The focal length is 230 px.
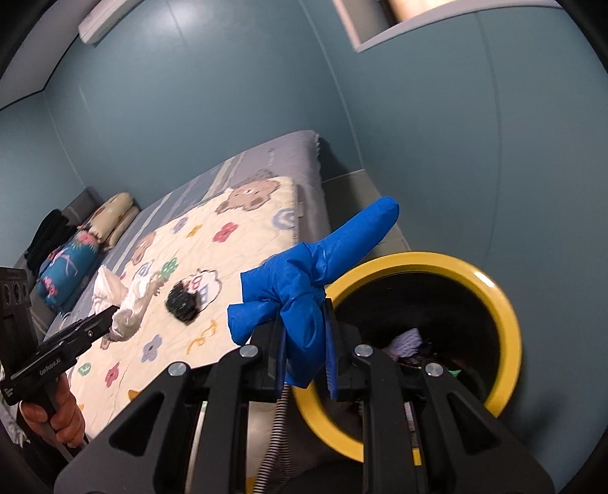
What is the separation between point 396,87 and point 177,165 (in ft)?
5.91

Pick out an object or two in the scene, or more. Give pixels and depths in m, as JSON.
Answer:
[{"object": "blue wad", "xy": [304, 289], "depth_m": 0.104}]

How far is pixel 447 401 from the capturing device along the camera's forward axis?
0.162 ft

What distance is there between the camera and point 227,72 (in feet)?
4.07

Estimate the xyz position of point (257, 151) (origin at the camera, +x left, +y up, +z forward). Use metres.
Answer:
(0.318, 0.633, 1.443)

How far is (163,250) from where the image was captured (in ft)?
2.42

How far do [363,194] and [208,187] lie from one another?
0.98m

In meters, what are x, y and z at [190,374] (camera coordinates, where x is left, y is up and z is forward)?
(0.040, -0.045, 0.066)

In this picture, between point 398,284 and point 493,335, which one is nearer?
point 493,335

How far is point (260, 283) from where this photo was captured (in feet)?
0.37

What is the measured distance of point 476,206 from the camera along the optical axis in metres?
0.33

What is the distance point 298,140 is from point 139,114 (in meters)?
1.41

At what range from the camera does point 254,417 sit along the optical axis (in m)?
0.23

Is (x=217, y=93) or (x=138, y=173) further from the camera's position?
(x=138, y=173)

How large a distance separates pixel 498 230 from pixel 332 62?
57.28 inches

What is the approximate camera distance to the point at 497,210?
0.877 feet

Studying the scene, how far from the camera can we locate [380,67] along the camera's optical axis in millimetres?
511

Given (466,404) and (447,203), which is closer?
(466,404)
